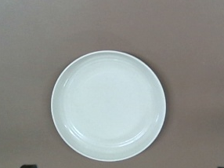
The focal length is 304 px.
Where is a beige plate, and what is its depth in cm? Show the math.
Location: (108, 106)
Edge pixels: (51, 106), (166, 106)
Apparent size = 166 − 51 = 115 px
True size ≈ 20.0 cm
Distance from the camera = focal length × true size / apparent size = 304 × 20.0 / 115 = 52.9 cm
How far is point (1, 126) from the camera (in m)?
0.553
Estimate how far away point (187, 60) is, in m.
0.535
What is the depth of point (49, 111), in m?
0.549
